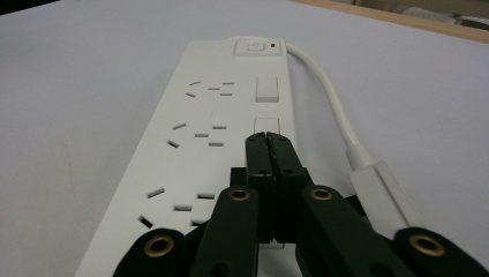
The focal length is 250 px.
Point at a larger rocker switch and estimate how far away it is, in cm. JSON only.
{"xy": [266, 84], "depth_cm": 16.5}
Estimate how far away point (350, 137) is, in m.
0.131
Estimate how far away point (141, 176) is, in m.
0.119
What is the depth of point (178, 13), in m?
0.345
